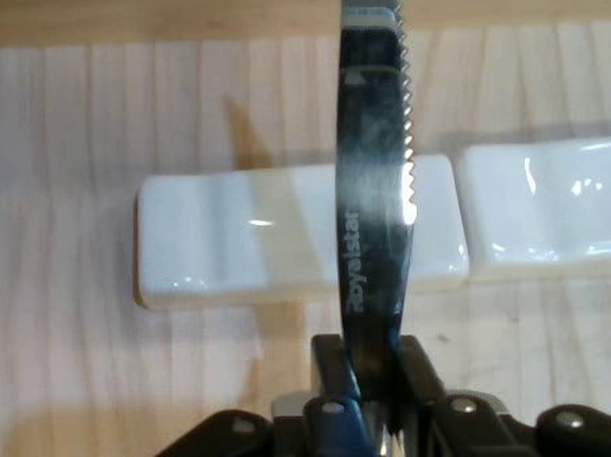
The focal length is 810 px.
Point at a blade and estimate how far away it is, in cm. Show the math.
Position in the image: (376, 210)
Opposite edges: (338, 159), (411, 157)
Apparent span = √((411 − 338)² + (159 − 157)²) = 73 px
Actual span ≈ 1.4 cm
Depth = focal length × actual span ÷ apparent span = 810 × 1.4 ÷ 73 = 15.5 cm
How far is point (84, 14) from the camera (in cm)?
28.9
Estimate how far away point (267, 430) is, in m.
0.133
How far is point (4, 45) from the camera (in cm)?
31.3
